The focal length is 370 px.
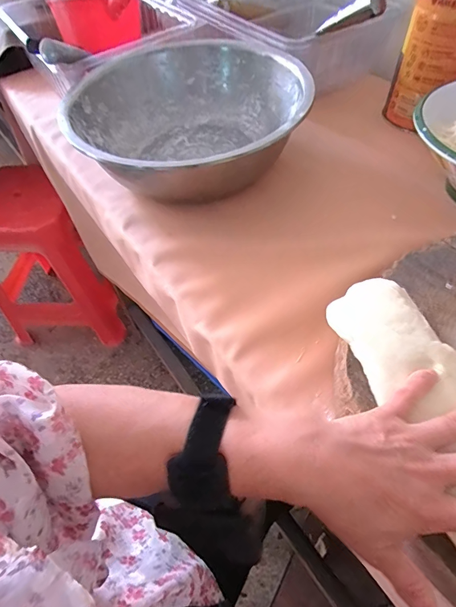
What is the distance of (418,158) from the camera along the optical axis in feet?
1.89

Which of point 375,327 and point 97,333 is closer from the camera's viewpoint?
point 375,327

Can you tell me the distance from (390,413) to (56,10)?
0.91 meters

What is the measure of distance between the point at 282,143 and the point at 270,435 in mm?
434

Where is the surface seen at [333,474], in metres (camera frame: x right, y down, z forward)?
(0.062, 0.100, 0.217)

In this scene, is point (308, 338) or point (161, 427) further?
point (308, 338)

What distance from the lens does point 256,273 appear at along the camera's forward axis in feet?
1.46

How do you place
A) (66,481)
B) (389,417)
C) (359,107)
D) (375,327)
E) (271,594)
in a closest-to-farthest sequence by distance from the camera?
(66,481) < (389,417) < (375,327) < (359,107) < (271,594)

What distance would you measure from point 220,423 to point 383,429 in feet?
0.36

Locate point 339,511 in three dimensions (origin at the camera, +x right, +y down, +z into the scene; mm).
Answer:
(65, 121, 215)

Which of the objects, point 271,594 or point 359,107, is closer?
point 359,107

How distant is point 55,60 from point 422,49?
1.751ft

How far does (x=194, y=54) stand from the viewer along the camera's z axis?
0.62 meters

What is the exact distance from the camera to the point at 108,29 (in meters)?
0.69

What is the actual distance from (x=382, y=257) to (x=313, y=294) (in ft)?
0.32

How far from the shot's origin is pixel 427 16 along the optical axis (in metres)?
0.50

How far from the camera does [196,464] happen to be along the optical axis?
0.22 meters

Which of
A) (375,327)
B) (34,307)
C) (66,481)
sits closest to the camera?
(66,481)

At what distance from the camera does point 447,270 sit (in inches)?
14.98

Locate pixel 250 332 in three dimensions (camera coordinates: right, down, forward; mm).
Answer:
(24, 31, 396)

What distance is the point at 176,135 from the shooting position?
0.64m

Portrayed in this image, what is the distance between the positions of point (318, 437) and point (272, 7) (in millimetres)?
836

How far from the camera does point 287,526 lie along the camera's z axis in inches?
31.23
